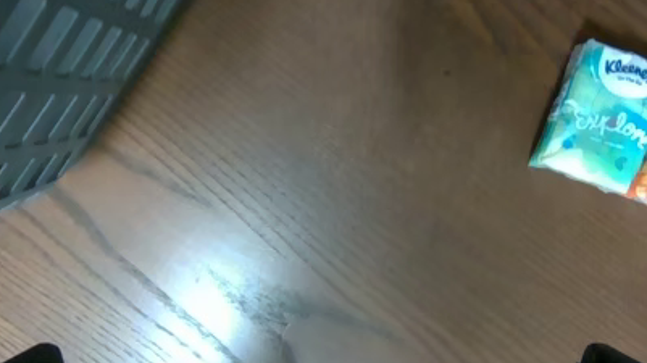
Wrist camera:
Could you estimate how far pixel (339, 158) is from the camera? Report lengths in mm.
323mm
How far is pixel (318, 187) to pixel (339, 158)? Report lengths in mm.
22mm
distance from camera to pixel (231, 223)? Report lengths in mm.
328mm
Checking: how far is pixel (394, 110) from pixel (231, 223)? Report lengths in mm.
122mm
Pixel (360, 336) vs pixel (13, 71): is the first one farther from the camera?
yes
